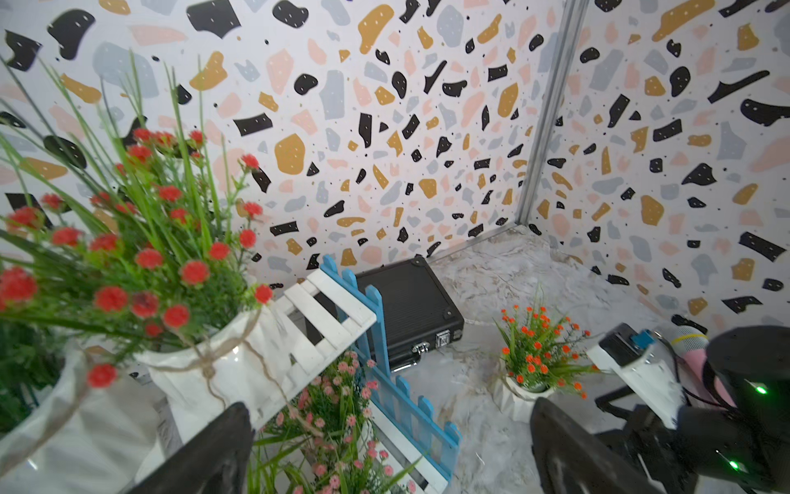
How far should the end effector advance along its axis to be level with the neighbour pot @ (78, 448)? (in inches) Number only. 1.3
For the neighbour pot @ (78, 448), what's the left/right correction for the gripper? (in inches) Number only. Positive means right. -7.2
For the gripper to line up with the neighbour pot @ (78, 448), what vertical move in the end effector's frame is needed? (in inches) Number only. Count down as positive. 3.1
